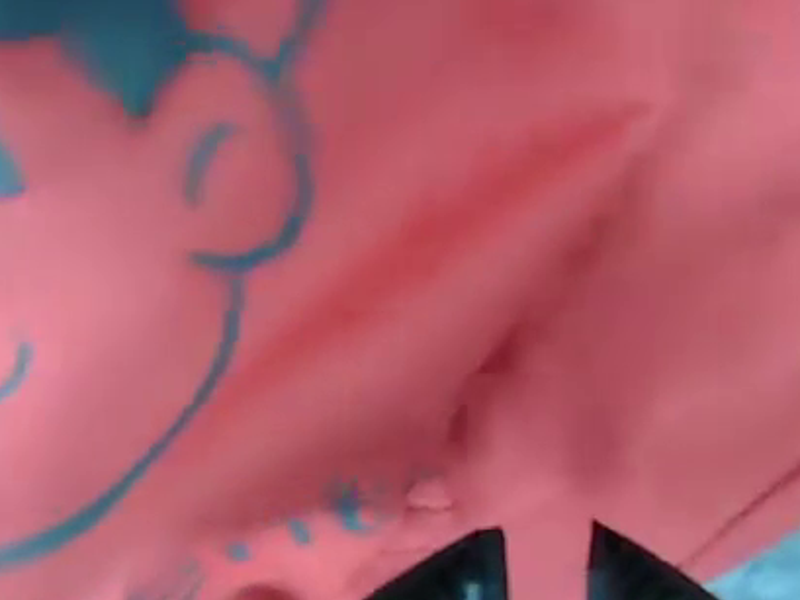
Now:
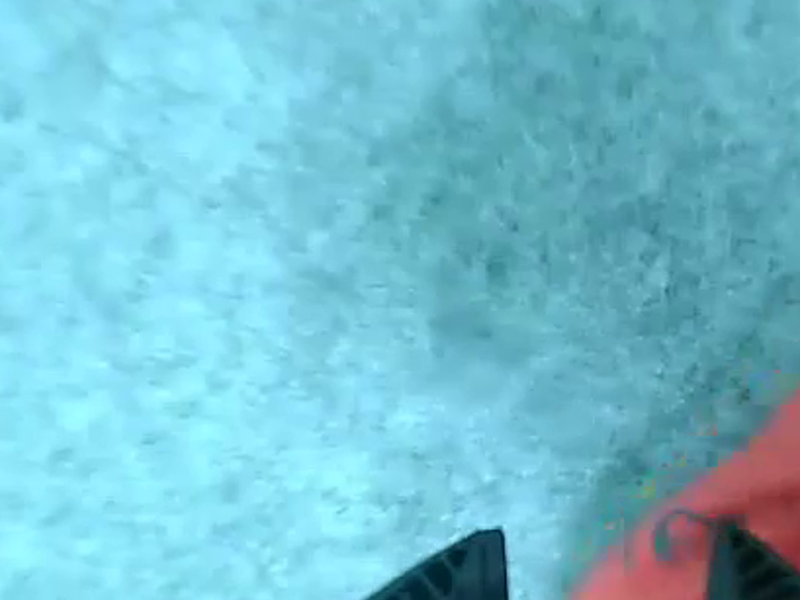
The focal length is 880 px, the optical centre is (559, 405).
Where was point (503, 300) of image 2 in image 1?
out of view
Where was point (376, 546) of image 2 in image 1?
out of view
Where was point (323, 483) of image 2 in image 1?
out of view
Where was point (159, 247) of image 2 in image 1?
out of view
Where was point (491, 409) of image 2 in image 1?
out of view
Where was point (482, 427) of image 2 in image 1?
out of view
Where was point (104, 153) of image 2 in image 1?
out of view
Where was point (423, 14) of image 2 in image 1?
out of view
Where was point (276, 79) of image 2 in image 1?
out of view
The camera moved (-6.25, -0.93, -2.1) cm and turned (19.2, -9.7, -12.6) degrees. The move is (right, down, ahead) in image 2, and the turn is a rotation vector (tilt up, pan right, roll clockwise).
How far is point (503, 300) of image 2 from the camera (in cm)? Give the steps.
In image 1: out of view, so can't triangulate
Depth ≈ 16.2 cm
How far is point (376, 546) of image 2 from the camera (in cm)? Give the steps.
In image 1: out of view, so can't triangulate
Depth ≈ 17.4 cm
